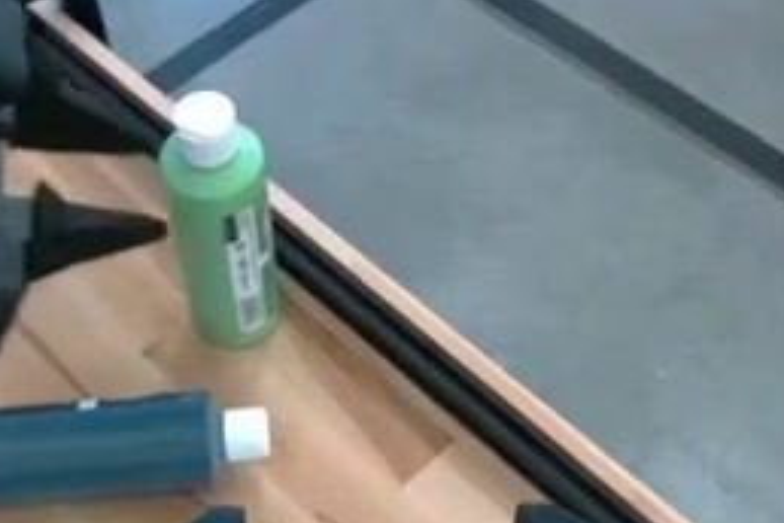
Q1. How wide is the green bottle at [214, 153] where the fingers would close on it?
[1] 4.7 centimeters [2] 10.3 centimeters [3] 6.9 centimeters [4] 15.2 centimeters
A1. 1

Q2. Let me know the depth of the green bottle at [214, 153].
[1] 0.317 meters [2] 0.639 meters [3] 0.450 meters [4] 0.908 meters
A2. 3

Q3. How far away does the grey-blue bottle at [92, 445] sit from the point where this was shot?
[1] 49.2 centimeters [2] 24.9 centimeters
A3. 1

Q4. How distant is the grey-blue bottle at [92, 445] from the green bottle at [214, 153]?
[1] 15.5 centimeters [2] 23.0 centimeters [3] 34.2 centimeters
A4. 1

